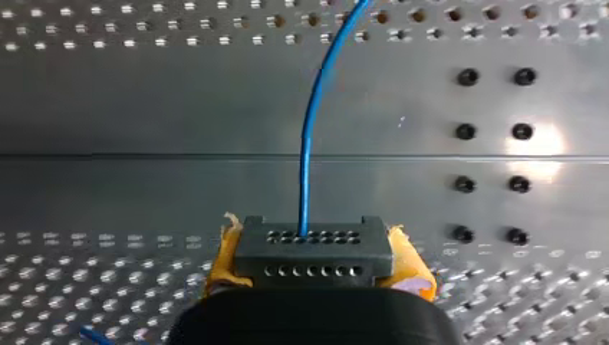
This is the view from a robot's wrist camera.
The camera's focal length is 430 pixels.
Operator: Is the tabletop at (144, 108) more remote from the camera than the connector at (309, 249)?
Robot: Yes
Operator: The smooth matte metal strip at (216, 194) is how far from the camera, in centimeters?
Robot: Relative to the camera, the smooth matte metal strip at (216, 194) sits at a depth of 27.2 cm.
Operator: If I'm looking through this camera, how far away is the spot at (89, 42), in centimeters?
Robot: The spot at (89, 42) is at a depth of 26.7 cm.
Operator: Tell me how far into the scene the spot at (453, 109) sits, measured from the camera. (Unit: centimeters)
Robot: From the viewpoint of this photo, the spot at (453, 109) is 24.7 cm away.
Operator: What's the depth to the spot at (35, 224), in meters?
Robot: Relative to the camera, the spot at (35, 224) sits at a depth of 0.291 m.
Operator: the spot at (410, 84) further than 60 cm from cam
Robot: No
